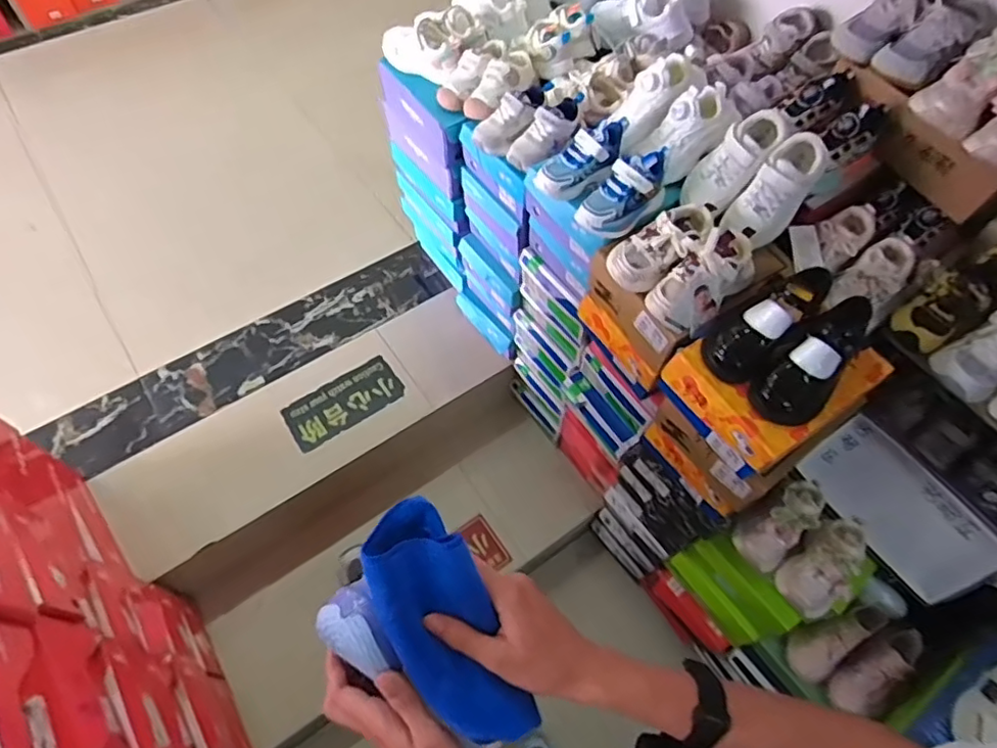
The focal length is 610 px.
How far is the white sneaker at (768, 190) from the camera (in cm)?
84.8
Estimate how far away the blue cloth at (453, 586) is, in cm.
48.1
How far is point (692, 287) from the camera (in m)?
0.783
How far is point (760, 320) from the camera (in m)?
0.762
